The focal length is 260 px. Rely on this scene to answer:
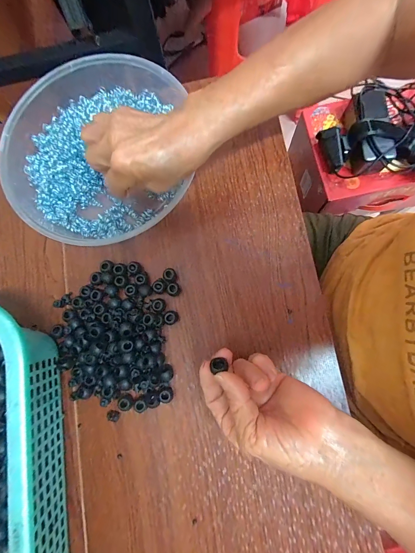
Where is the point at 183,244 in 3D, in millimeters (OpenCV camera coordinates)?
(-28, -37, 306)

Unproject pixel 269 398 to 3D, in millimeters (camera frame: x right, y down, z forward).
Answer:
(56, 109, 236)

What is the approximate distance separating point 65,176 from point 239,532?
0.414 metres

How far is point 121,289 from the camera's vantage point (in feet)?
0.961

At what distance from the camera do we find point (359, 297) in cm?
29.2

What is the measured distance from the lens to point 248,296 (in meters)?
0.289

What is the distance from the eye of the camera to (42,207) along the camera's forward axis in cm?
30.9

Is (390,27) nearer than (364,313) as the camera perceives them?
Yes

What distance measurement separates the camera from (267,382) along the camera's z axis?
211 millimetres

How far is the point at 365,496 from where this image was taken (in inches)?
7.32

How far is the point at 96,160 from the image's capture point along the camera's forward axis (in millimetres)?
248

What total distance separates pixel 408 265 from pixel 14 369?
32.9 centimetres

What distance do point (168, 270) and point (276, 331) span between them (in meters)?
0.134

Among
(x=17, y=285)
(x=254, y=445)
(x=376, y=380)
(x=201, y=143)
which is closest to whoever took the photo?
(x=254, y=445)

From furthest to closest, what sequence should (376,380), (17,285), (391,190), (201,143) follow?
1. (391,190)
2. (17,285)
3. (376,380)
4. (201,143)

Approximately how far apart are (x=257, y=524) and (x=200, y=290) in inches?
9.21

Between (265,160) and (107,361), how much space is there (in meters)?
0.289

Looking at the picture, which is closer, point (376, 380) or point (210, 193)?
point (376, 380)

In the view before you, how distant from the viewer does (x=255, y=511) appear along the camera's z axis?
25.7 centimetres

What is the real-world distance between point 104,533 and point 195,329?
0.216 m

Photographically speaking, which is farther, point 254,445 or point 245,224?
point 245,224

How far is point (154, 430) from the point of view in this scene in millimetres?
277

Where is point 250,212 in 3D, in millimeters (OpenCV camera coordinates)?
(51, -75, 309)
